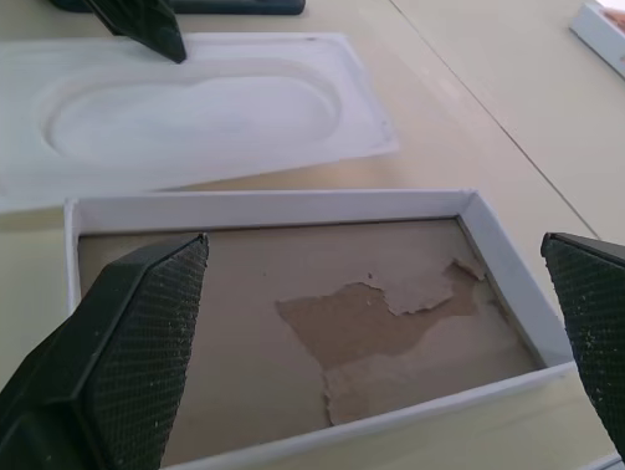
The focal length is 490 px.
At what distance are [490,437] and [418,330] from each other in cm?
5.1

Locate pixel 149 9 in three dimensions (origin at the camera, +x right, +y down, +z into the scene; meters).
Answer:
(-0.081, -0.113, 0.242)

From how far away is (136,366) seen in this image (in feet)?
0.222

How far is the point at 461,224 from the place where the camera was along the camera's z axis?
10.52 inches

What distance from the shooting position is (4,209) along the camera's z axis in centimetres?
19.4

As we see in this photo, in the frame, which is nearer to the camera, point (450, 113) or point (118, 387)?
point (118, 387)

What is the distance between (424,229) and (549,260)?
0.158m

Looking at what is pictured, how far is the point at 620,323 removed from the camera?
73 millimetres

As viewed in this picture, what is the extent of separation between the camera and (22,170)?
20.7 centimetres

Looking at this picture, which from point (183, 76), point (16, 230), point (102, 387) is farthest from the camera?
point (183, 76)

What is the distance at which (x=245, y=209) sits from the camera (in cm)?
21.6

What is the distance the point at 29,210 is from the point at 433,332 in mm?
175

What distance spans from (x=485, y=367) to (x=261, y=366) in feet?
0.328

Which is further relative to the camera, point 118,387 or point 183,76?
point 183,76

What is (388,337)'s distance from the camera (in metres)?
0.211

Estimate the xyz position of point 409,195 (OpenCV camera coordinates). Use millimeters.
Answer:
(48, -20, 243)

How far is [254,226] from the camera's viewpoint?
0.736 ft

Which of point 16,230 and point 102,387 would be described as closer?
point 102,387

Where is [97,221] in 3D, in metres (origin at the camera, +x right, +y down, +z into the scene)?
(-0.085, -0.005, 0.196)

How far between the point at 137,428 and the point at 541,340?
21.0cm

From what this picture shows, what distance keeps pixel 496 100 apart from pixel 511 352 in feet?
0.775

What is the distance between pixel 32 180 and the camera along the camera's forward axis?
0.675 ft

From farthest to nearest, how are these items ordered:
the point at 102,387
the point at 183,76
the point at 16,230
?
the point at 183,76, the point at 16,230, the point at 102,387
